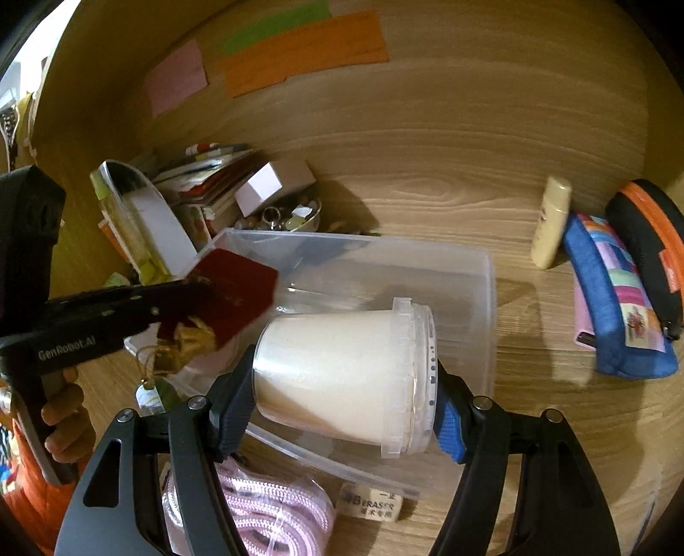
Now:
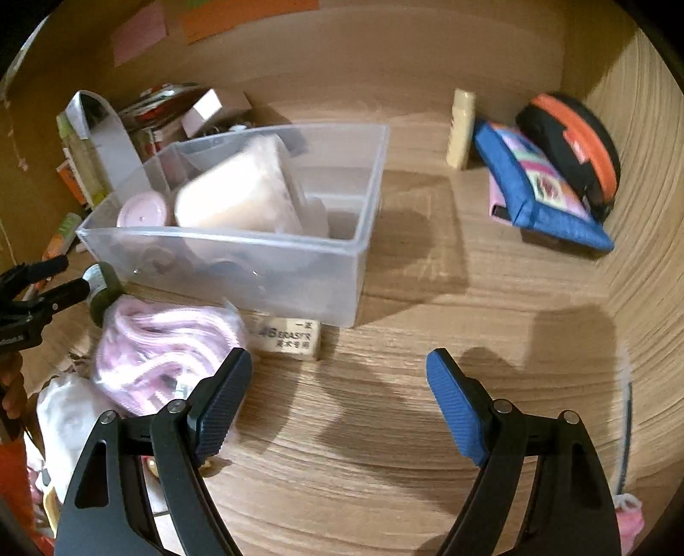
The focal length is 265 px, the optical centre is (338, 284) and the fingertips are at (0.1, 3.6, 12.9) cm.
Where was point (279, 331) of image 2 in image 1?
[363, 500]
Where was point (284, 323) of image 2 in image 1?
[368, 492]
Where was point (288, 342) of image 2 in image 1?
[372, 511]
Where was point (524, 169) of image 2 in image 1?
[619, 301]
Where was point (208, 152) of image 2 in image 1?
[271, 242]
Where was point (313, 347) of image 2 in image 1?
[396, 516]
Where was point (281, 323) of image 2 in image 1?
[365, 491]
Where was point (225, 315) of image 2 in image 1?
[314, 497]
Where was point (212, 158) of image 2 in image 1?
[277, 249]
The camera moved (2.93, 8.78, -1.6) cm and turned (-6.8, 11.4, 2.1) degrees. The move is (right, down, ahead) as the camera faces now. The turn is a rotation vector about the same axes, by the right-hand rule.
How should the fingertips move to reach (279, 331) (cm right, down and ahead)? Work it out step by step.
Same point in image 1: (363, 500)
Lens distortion: too large to triangulate
Depth: about 15.5 cm
Right of the camera: about -3.6 cm
Down from the camera: about 2.9 cm
From the fingertips = (right, down, depth) - fingertips = (-3.6, 2.9, 15.5) - (0.1, 3.6, 12.9) = (-3.7, -0.7, 2.6) cm
Would closing now pinch that exact spot? no
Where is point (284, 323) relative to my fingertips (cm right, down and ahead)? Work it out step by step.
Same point in image 1: (368, 492)
Lens distortion: too large to triangulate
Depth: about 15.8 cm
Right of the camera = (x - centre x) * depth / focal length = (284 - 338) * 15.8 / 265 = -3.2 cm
Down from the camera = (y - centre y) * depth / focal length = (323 - 284) * 15.8 / 265 = 2.3 cm
From the fingertips = (right, down, depth) - fingertips = (-3.2, 2.3, 15.8) - (0.1, 3.6, 12.9) = (-3.3, -1.3, 2.9) cm
Would closing now pinch that exact spot? no
